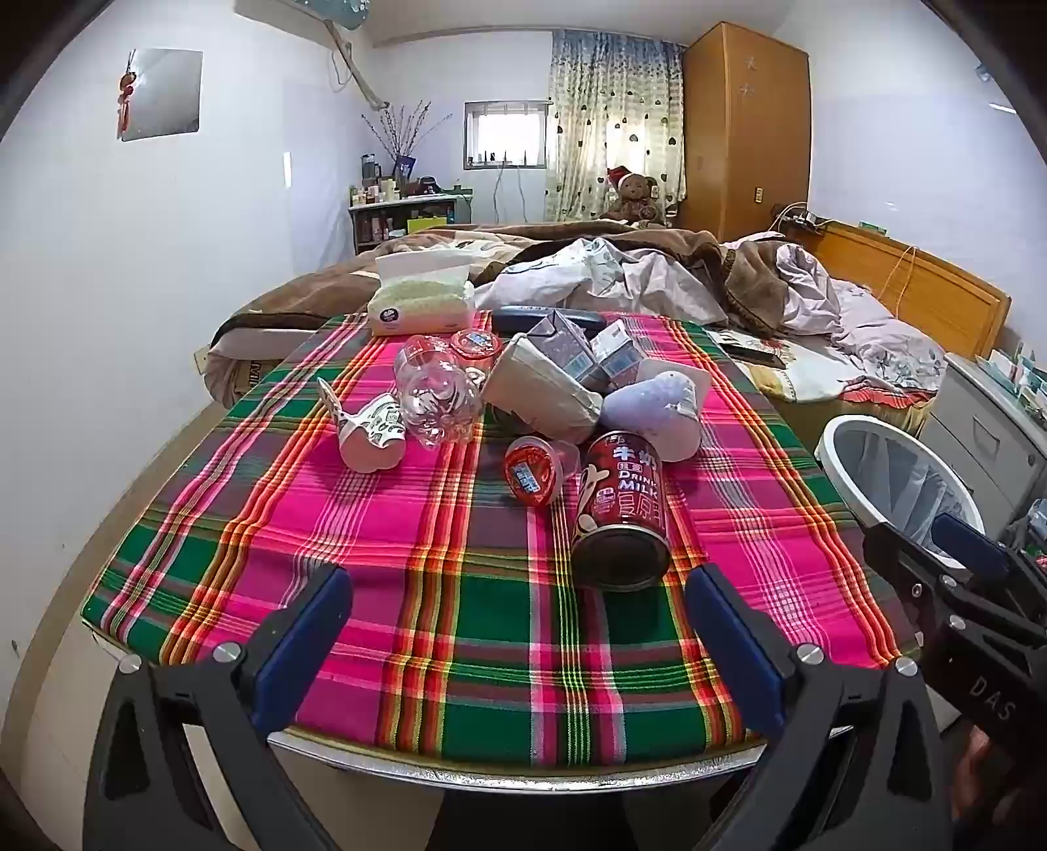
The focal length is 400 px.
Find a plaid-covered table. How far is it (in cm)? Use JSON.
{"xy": [418, 563], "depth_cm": 21.3}
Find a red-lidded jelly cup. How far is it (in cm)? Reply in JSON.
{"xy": [533, 471], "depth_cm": 25.5}
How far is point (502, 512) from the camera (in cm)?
25.2
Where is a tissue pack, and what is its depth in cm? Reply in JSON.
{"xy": [422, 298], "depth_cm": 47.8}
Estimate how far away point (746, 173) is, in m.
1.459
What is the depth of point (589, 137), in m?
2.009
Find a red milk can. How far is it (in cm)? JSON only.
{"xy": [621, 504], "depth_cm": 18.7}
